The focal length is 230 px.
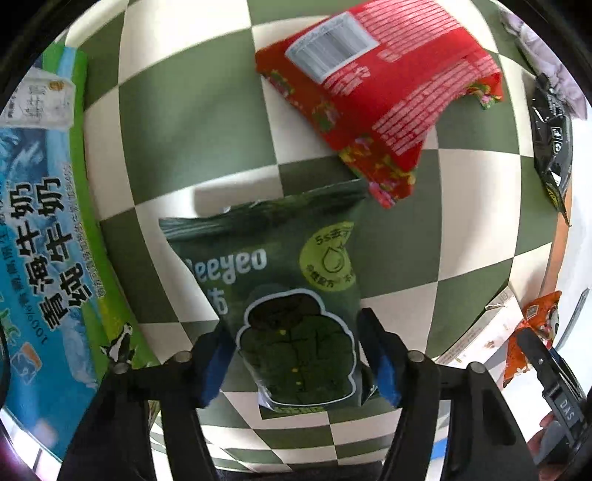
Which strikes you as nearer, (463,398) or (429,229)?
(463,398)

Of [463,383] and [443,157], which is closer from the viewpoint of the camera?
[463,383]

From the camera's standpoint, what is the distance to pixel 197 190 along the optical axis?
85mm

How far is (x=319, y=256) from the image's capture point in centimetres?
8.1

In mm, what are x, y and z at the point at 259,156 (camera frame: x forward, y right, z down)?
(82, -15, -37)

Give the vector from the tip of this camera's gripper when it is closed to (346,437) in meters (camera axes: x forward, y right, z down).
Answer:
(0.040, 0.050, 0.153)

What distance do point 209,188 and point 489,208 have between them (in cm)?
14.0

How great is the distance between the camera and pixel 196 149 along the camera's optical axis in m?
0.08

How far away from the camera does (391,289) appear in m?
0.10

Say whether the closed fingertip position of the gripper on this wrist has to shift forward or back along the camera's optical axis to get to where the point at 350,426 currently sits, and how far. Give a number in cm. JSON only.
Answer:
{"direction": "forward", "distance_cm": 3.0}

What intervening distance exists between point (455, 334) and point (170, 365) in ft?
0.55

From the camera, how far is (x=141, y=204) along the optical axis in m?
0.09

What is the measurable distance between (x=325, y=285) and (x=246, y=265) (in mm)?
30

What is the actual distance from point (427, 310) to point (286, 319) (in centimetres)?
8.2

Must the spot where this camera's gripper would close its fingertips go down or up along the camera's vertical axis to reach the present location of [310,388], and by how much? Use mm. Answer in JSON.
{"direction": "down", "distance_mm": 31}

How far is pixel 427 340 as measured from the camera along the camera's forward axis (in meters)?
0.12

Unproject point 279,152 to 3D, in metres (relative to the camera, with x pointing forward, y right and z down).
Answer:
(0.081, -0.007, -0.038)

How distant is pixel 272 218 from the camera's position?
0.08 metres

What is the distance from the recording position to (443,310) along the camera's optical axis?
11.2 cm

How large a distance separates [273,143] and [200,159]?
3.0cm

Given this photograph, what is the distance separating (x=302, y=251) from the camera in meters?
0.08

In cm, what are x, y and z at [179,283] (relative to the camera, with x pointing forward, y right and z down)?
(10.2, -5.9, 1.5)

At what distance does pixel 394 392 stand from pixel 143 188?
0.13 meters

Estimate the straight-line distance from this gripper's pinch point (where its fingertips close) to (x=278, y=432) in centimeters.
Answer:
13.6

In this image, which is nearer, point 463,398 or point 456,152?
point 463,398
